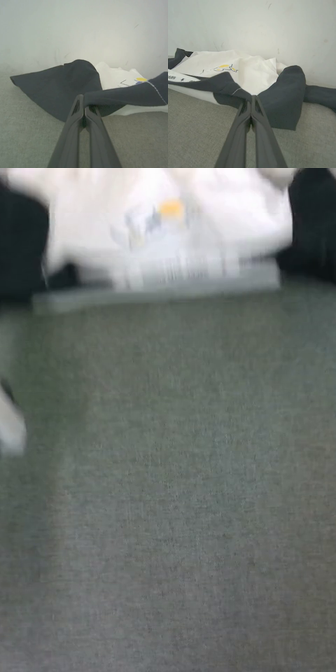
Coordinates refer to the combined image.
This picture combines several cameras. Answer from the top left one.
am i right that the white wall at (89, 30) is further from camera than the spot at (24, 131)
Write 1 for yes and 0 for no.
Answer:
1
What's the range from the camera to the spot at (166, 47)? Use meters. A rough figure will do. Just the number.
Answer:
0.37
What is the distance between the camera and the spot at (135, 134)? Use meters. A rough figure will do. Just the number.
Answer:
0.20
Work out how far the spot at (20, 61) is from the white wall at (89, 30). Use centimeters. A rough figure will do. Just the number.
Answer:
25
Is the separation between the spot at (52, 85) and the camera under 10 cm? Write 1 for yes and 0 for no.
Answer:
0
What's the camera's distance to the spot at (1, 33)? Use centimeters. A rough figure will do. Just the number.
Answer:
33
